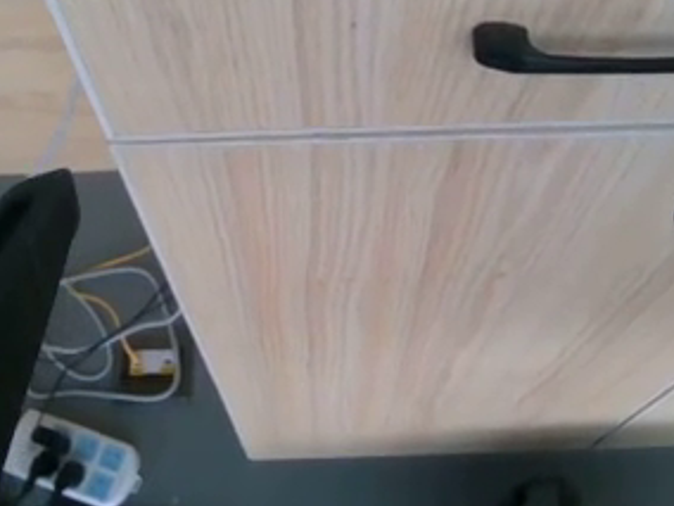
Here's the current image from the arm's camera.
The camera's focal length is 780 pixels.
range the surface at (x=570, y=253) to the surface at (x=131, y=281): 742 mm.
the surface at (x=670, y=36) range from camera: 315 mm.
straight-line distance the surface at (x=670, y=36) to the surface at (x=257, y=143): 184 mm.
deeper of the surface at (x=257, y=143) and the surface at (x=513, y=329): The surface at (x=513, y=329).
